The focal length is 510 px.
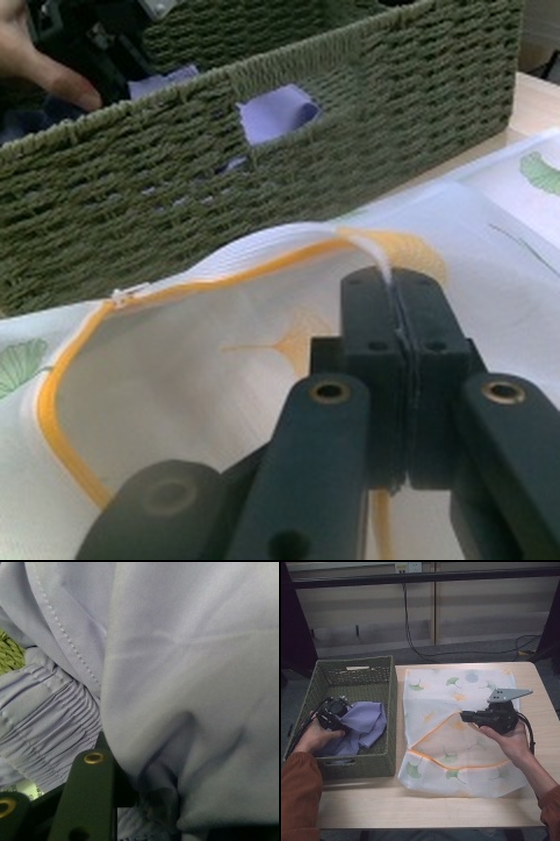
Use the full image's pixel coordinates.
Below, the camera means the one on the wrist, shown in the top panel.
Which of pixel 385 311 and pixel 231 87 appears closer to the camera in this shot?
pixel 385 311

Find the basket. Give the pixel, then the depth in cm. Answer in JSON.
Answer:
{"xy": [196, 176], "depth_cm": 28.3}

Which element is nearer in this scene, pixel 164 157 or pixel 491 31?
pixel 164 157

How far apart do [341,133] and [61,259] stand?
174mm

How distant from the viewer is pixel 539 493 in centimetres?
5.0

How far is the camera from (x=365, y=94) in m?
0.306

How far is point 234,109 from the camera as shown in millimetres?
271

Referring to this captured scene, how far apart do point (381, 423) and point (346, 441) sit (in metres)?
0.020

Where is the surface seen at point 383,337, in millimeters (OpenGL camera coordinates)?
(17, -9, -83)

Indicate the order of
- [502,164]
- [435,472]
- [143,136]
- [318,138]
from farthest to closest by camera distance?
[502,164] > [318,138] > [143,136] > [435,472]

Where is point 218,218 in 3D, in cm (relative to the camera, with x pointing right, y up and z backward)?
(-3.5, 3.6, -30.1)

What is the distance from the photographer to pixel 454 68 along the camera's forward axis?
0.330 m

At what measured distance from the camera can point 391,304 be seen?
95mm

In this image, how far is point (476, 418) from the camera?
0.064m

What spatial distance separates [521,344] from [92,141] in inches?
8.82

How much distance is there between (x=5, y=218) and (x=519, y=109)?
1.263ft

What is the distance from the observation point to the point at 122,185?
26.5cm

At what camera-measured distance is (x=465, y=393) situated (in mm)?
69
